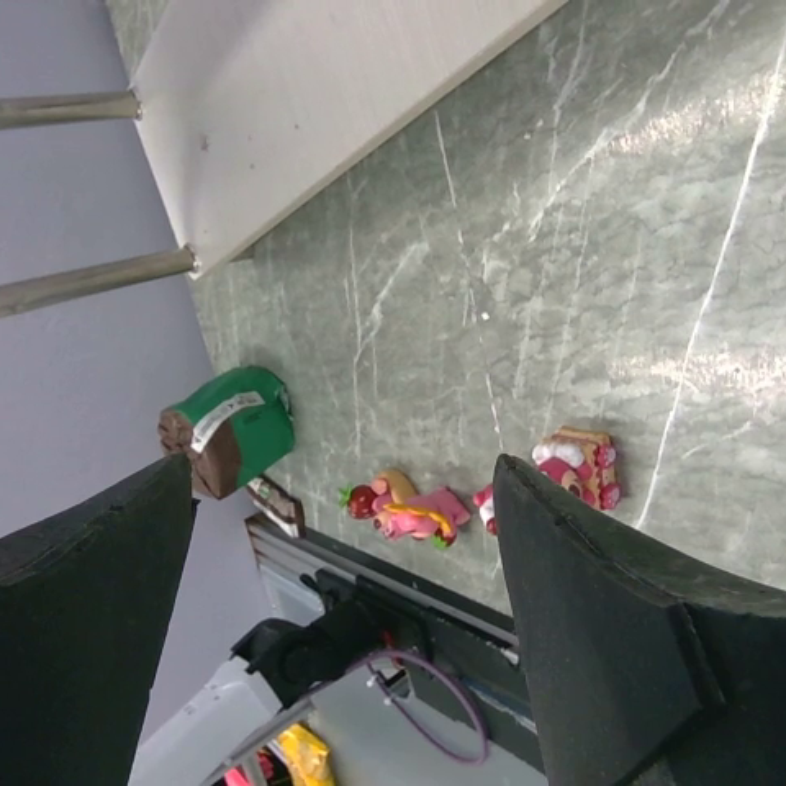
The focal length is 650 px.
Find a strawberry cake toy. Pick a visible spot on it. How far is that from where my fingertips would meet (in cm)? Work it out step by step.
Where the fingertips would meet: at (340, 469), depth ≈ 14.9 cm
Strawberry cake toy: at (575, 459), depth ≈ 38.3 cm
Ahead = object depth - fingertip depth = 38.3 - 14.9 = 23.4 cm
Right of the fingertips ≈ 13.1 cm
Down from the fingertips ≈ 2.3 cm
Straight-line distance = √(ahead² + right² + down²) = √(23.4² + 13.1² + 2.3²) = 26.9 cm
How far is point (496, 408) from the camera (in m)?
0.466
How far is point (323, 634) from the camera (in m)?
0.669
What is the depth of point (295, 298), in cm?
64.2
